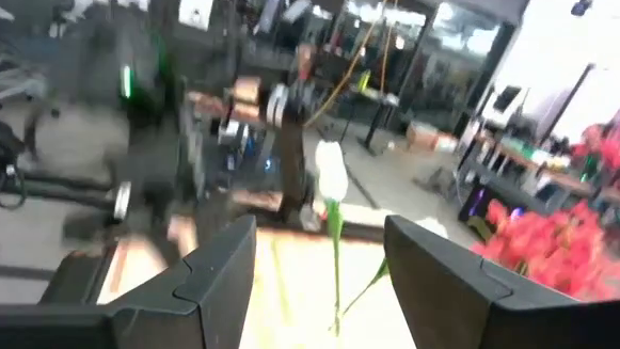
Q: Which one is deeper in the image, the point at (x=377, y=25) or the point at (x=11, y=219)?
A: the point at (x=377, y=25)
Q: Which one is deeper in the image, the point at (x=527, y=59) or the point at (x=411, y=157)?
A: the point at (x=411, y=157)
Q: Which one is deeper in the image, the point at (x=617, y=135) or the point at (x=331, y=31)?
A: the point at (x=331, y=31)
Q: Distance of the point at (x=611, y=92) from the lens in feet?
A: 12.3 feet
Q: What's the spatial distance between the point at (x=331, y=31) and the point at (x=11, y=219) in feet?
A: 13.2 feet
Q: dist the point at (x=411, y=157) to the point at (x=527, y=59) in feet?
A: 6.2 feet
